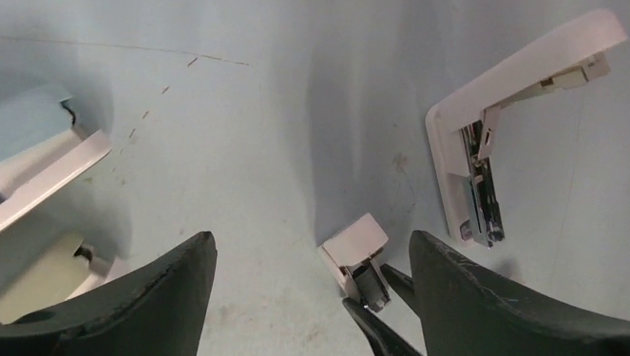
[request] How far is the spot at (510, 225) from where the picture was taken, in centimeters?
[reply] Roughly 31.2 centimeters
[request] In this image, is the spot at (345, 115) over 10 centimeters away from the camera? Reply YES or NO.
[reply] YES
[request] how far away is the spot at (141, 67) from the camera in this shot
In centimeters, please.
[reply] Roughly 19.6 centimeters
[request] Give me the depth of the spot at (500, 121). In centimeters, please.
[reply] Roughly 28.8 centimeters
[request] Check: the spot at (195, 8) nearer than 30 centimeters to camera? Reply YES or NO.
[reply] YES
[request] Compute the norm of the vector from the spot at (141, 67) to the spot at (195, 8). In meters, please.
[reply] Roughly 0.039 meters
